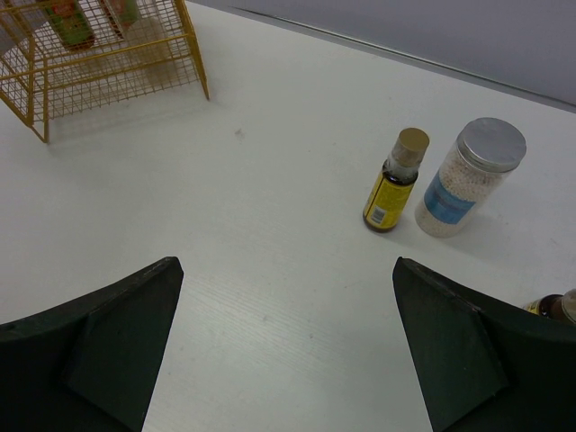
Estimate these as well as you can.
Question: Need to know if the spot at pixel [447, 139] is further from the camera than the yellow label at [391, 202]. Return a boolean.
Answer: True

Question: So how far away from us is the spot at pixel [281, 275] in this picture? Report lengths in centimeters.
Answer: That's 41.3 cm.

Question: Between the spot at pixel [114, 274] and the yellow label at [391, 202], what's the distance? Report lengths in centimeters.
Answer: About 32.9 cm apart.

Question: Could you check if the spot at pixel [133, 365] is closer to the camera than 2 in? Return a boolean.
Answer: False

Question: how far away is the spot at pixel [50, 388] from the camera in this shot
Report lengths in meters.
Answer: Somewhere near 0.069 m.

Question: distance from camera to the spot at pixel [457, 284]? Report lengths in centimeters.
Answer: Maybe 10.7 cm.

